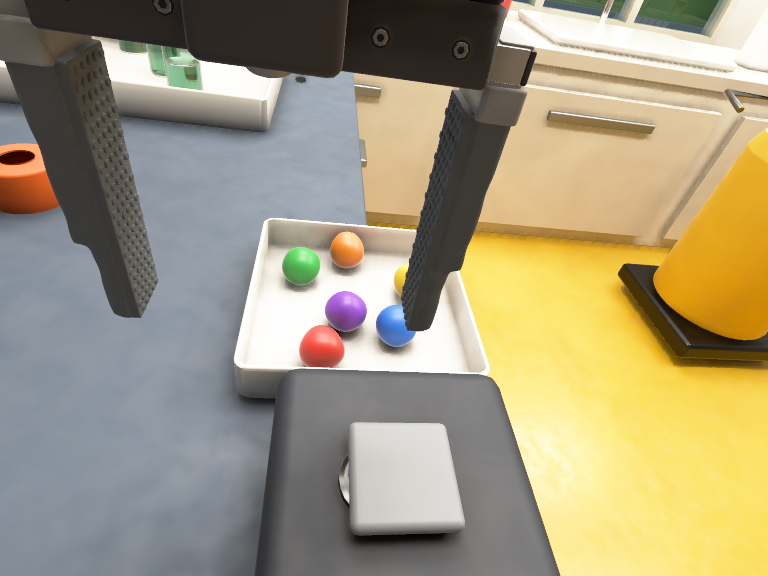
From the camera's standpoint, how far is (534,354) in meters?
1.701

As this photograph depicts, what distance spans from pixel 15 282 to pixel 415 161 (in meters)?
1.712

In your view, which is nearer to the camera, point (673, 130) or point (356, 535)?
point (356, 535)

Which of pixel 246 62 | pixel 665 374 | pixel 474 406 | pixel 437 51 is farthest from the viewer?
pixel 665 374

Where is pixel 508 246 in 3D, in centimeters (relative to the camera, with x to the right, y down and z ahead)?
(63.3, -21.1, 224.8)

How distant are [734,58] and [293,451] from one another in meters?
3.051

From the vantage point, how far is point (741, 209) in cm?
153.8

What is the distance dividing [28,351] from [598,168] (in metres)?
2.227

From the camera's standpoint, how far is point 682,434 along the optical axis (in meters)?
1.523

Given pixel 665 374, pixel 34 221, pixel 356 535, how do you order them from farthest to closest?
1. pixel 665 374
2. pixel 34 221
3. pixel 356 535

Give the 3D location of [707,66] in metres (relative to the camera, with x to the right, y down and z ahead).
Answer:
(1.386, -0.949, 1.894)

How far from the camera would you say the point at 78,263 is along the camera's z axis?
474 mm

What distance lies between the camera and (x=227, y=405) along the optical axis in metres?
0.375

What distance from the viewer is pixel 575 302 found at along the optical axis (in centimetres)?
198.5

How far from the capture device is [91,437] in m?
0.338

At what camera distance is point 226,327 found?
439mm

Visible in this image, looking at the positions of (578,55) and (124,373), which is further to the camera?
(578,55)

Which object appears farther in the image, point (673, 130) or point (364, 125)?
point (673, 130)

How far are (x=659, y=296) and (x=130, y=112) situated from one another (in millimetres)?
2003

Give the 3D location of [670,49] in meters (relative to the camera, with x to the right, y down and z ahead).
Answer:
(1.245, -1.036, 1.921)

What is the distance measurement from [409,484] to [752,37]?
278.9cm

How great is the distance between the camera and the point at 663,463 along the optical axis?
142.3cm

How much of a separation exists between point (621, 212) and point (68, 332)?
241.6 cm
